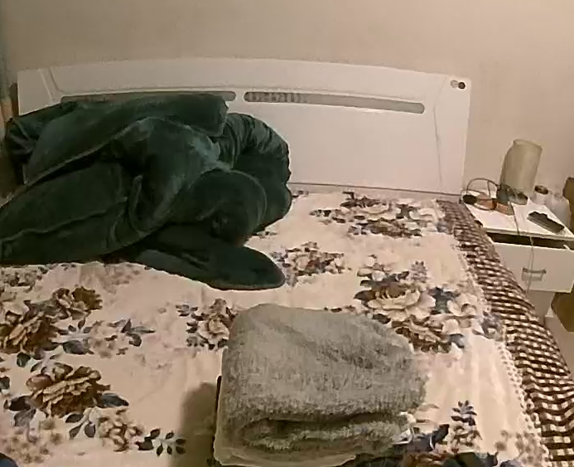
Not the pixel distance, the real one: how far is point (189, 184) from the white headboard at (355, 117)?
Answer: 90.7 cm.
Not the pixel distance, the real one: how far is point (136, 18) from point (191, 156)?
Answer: 87.0 cm.
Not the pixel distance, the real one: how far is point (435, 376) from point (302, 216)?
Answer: 95.0 cm.
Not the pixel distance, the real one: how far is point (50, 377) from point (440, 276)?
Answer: 110.8 cm.
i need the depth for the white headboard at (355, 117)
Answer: 211.4 cm.
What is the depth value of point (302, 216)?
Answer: 186.5 cm.
